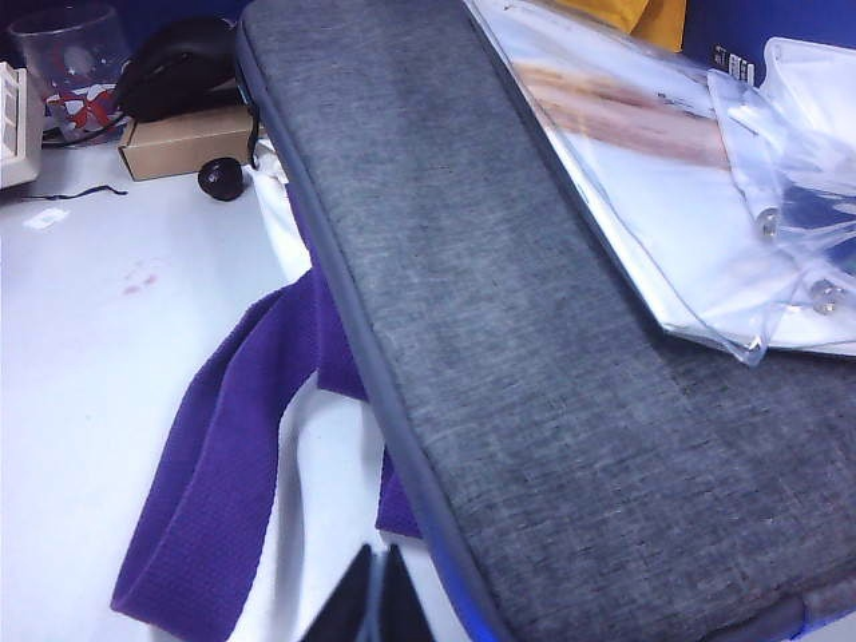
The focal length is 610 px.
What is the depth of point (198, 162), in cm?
45.6
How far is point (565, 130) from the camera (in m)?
0.237
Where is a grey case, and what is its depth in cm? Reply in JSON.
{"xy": [535, 335], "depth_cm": 18.2}
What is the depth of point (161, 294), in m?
0.347
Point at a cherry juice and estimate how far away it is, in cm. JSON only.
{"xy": [139, 278], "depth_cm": 36.0}
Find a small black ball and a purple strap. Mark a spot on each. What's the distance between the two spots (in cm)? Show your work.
Small black ball: pixel (221, 177), depth ≈ 41.3 cm
Purple strap: pixel (214, 455), depth ≈ 20.0 cm
Gap across the image ≈ 15.8 cm
Depth gap = 41.3 − 20.0 = 21.3 cm
Distance = √(gap across the image² + depth gap²) = √(15.8² + 21.3²) = 26.5 cm
